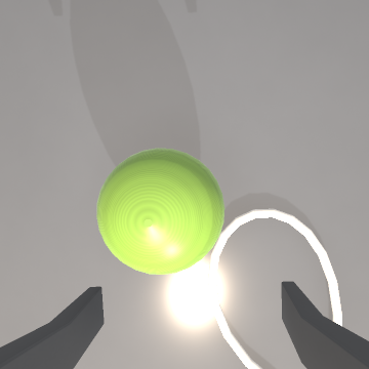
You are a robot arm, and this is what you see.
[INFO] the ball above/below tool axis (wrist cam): Up by 0.037 metres.
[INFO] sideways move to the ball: Left by 0.014 metres.
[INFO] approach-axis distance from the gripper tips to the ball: 0.006 metres.
